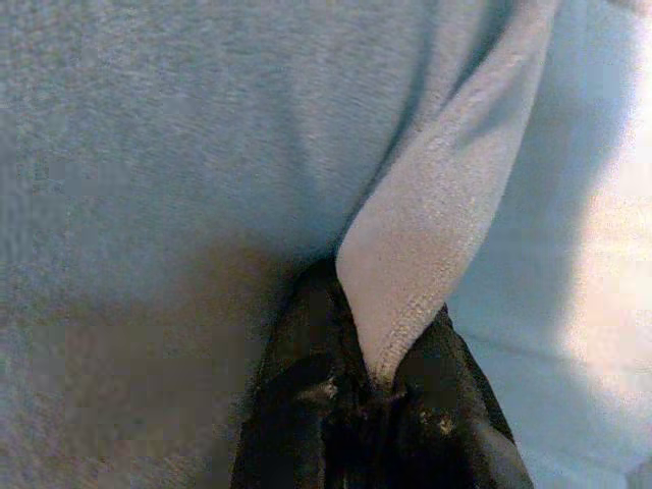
From where this photo was taken, how far away is point (344, 232) (centimetres)? Number only. -> 8
Straight-line distance, point (368, 157) to point (117, 228) (centimetres)? Number only. -> 4
dist point (463, 207) to point (211, 337) (centimetres)? Number only. -> 5
